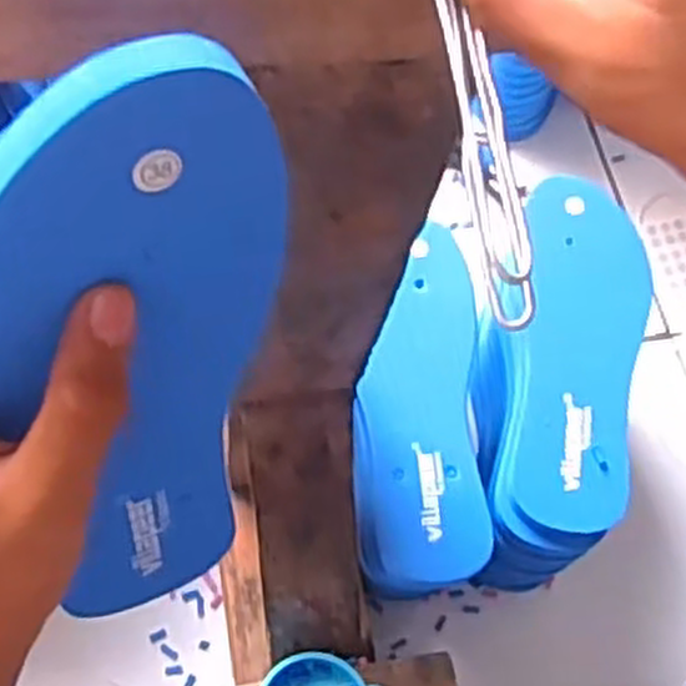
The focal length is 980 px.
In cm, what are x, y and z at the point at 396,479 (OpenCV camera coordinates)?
(3.3, 8.4, 60.2)

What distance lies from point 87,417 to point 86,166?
0.205 ft

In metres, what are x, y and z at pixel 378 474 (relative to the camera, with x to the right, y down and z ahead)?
(0.022, 0.081, 0.603)

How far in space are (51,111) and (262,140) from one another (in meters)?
0.05

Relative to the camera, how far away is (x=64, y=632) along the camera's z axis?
2.283 feet

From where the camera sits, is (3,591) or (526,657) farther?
(526,657)

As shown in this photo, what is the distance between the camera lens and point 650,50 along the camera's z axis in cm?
17.5

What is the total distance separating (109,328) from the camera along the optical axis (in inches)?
9.56

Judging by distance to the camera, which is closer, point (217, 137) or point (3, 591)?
point (217, 137)

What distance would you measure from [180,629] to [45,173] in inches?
21.87

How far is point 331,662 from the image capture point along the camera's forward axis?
0.61 m

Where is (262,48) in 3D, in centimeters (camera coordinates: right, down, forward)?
(-2.1, -7.7, 25.8)

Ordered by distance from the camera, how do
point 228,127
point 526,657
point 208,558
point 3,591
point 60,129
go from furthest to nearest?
point 526,657, point 208,558, point 3,591, point 228,127, point 60,129

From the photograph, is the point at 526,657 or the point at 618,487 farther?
the point at 526,657

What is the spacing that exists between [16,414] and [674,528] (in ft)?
2.06

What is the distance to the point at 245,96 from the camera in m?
0.22

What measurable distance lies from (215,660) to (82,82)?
1.874 ft

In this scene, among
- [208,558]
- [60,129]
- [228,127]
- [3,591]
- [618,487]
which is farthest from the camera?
[618,487]

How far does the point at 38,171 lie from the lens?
0.21 m

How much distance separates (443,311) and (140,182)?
1.447 ft

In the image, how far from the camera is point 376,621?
0.72 meters

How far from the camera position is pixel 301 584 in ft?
1.91

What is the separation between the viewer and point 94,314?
0.789ft
